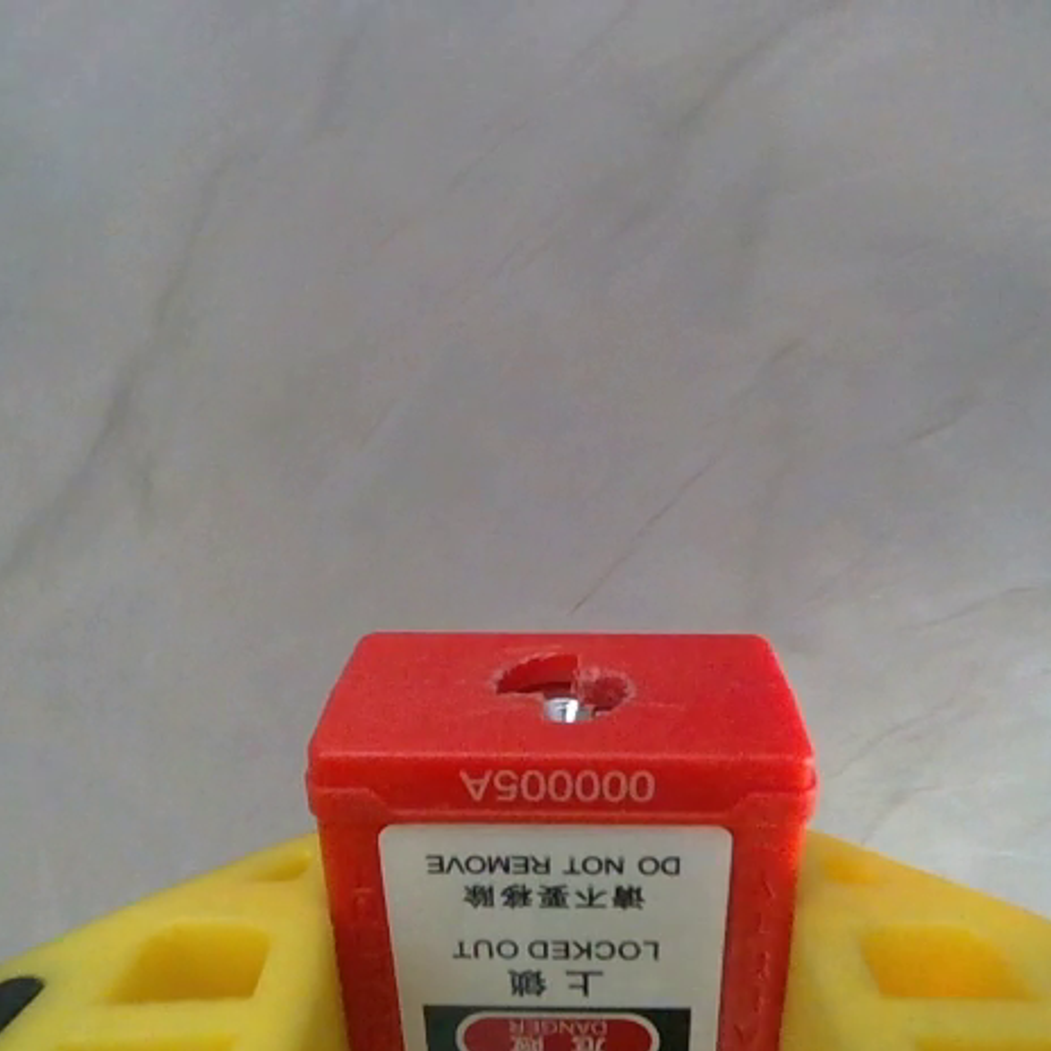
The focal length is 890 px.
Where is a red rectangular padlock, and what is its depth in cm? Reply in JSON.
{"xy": [562, 816], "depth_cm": 6.6}
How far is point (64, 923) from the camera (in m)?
0.24
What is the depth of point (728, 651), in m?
0.08
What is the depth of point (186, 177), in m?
0.28
